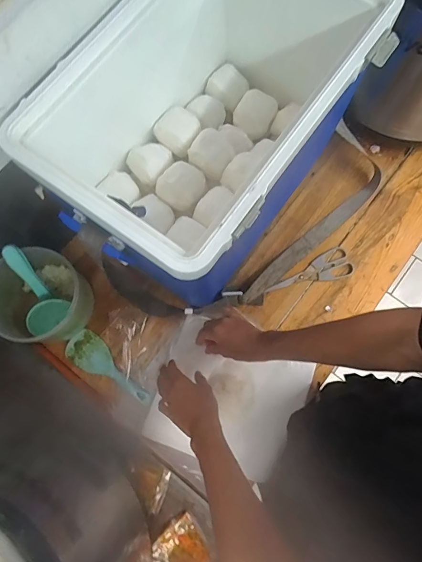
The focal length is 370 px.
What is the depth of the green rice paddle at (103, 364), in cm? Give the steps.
Edges: (76, 333), (147, 404)
True size: about 19.4 cm
Size in the image = sqrt((147 - 76)^2 + (404 - 333)^2) = 100 px
Depth = focal length * true size / size in the image = 370 * 19.4 / 100 = 71.8 cm
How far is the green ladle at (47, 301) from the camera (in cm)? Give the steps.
Edges: (2, 248), (66, 316)
True size: about 17.1 cm
Size in the image = sqrt((66 - 2)^2 + (316 - 248)^2) = 93 px
Depth = focal length * true size / size in the image = 370 * 17.1 / 93 = 68.0 cm
